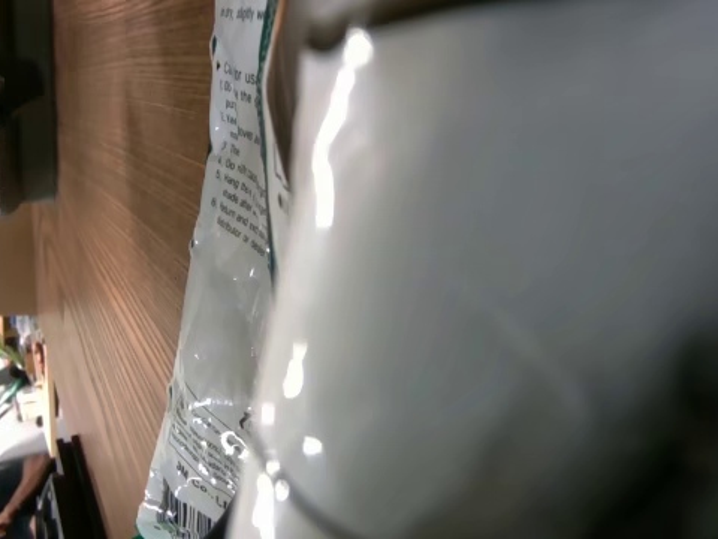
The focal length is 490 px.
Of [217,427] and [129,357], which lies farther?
[129,357]

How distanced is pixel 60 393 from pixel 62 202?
250 millimetres

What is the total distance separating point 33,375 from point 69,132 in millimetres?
1960

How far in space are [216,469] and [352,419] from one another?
0.054 metres

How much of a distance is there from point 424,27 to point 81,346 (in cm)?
38.9

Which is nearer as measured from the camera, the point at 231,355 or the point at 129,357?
the point at 231,355

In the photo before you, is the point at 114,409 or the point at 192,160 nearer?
the point at 192,160

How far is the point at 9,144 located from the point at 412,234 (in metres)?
0.443

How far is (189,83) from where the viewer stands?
14.7cm

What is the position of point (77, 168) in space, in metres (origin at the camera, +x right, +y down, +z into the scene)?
(-0.200, -0.072, 0.324)

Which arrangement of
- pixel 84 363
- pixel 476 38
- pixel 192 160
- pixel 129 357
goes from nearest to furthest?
pixel 476 38, pixel 192 160, pixel 129 357, pixel 84 363

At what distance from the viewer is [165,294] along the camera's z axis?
0.181 m

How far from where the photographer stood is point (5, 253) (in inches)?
27.16

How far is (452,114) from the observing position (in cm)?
7.4

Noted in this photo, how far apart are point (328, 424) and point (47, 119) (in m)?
0.434

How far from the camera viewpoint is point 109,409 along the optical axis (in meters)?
0.294

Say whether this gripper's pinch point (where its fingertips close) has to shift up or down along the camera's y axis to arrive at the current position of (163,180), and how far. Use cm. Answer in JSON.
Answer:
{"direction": "up", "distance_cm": 6.8}

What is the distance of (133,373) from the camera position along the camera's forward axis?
23.4 centimetres

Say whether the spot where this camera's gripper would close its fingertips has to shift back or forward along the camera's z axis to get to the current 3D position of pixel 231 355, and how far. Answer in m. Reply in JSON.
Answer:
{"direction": "forward", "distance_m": 0.022}

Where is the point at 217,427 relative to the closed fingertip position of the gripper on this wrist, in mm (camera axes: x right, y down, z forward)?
(-27, 6, 27)

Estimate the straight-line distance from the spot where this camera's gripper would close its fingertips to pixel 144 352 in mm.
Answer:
147

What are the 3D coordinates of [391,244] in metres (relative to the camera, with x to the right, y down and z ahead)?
(0.005, -0.004, 0.083)

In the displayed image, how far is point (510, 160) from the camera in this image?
0.073 m

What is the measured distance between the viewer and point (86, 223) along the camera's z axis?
0.308m

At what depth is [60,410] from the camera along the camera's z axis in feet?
1.752

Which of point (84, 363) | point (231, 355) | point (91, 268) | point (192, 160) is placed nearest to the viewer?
point (231, 355)

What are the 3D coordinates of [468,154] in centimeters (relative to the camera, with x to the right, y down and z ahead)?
(1.6, -1.7, 7.4)
